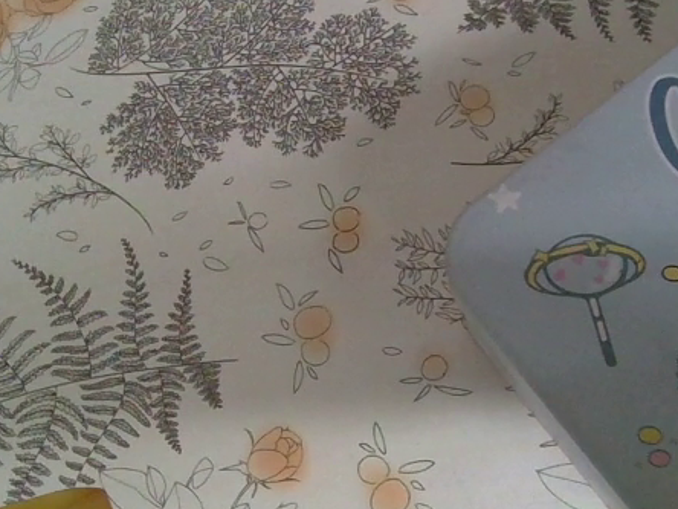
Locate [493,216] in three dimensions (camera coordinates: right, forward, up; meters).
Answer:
(0.031, 0.118, 0.008)

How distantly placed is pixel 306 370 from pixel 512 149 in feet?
0.334

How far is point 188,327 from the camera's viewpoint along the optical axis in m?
0.209

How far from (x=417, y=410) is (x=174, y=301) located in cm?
9.3

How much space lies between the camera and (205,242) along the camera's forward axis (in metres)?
0.217

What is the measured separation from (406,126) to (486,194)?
3.82 inches

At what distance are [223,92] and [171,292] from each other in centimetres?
7.8

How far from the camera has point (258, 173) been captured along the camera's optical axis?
22.0 centimetres

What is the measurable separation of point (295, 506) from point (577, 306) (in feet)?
0.387

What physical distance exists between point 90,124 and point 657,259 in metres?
0.212

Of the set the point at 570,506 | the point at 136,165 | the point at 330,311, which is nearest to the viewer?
the point at 570,506

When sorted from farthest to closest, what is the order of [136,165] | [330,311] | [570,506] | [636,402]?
[136,165], [330,311], [570,506], [636,402]

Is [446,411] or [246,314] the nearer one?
[446,411]

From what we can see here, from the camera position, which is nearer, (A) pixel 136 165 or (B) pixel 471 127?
(B) pixel 471 127

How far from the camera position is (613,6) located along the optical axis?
20.6 cm

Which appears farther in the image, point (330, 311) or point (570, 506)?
point (330, 311)

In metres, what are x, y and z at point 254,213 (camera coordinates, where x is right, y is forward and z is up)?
(-0.029, 0.216, 0.014)

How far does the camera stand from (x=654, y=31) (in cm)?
20.0

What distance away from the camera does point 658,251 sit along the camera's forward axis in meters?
0.108

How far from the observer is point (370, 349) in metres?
0.193

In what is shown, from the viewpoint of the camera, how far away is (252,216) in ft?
0.707

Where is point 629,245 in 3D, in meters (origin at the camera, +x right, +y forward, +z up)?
(0.056, 0.110, 0.002)

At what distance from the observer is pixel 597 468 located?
0.101 m
